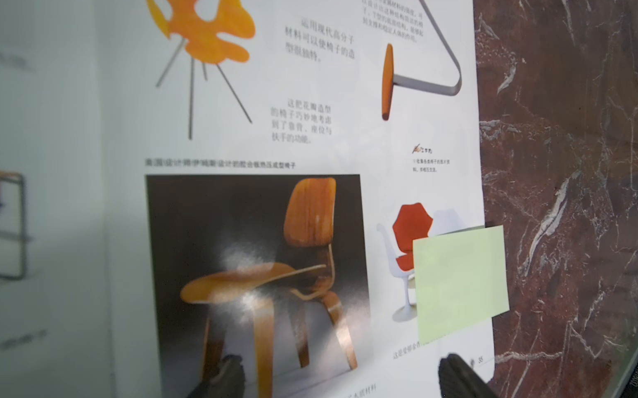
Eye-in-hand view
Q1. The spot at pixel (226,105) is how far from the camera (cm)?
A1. Depth: 10.1 cm.

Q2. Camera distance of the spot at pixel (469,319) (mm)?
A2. I'd say 156 mm.

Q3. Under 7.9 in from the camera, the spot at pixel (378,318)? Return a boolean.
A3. true

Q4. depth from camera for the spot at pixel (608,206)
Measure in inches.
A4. Looks like 10.4 in.

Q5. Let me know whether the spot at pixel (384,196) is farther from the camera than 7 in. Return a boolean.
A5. false

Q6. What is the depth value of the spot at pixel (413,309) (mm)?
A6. 136 mm or so.

